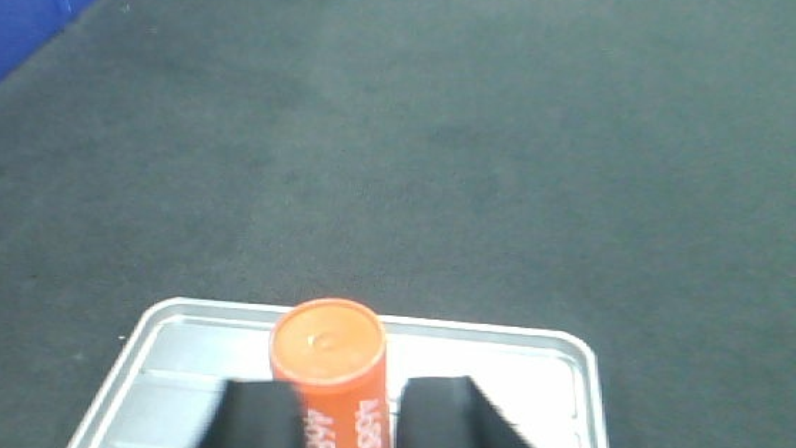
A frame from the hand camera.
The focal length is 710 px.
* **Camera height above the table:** 27 cm
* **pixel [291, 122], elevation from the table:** 0 cm
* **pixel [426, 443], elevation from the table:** 20 cm
